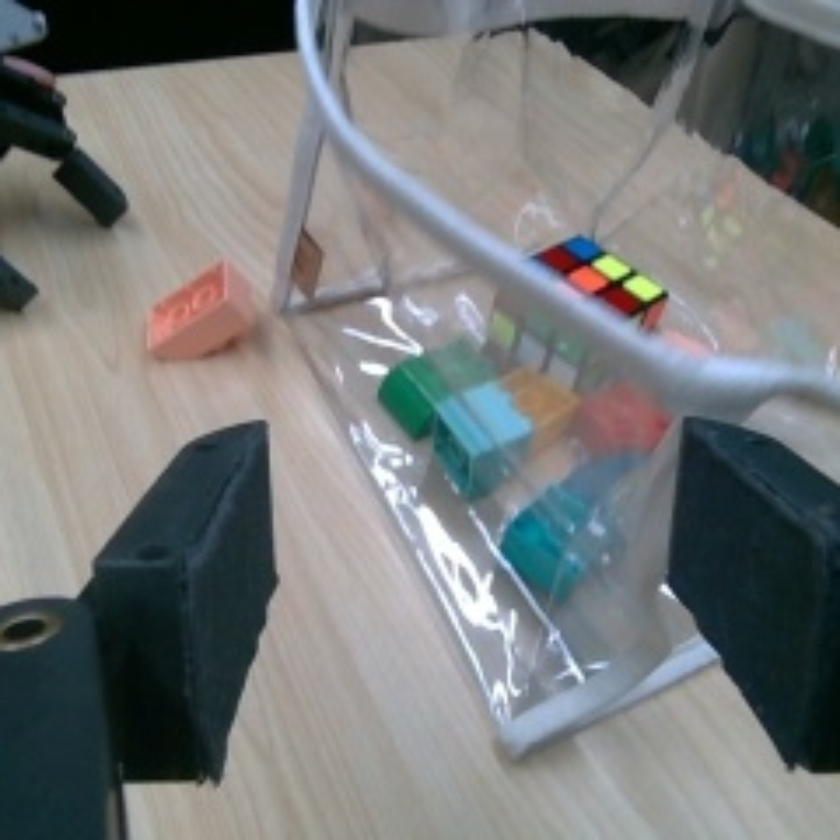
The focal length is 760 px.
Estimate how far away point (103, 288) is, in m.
0.392
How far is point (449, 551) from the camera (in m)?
0.305
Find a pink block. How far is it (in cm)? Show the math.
Position in the image: (204, 313)
Endpoints: (150, 351), (247, 287)
Size in pixels = √((247 − 150)² + (351 − 287)²) = 116 px
Physical size ≈ 5.4 cm
Distance = focal length × physical size ÷ size in pixels = 760 × 5.4 ÷ 116 = 35.4 cm
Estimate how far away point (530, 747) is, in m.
0.246
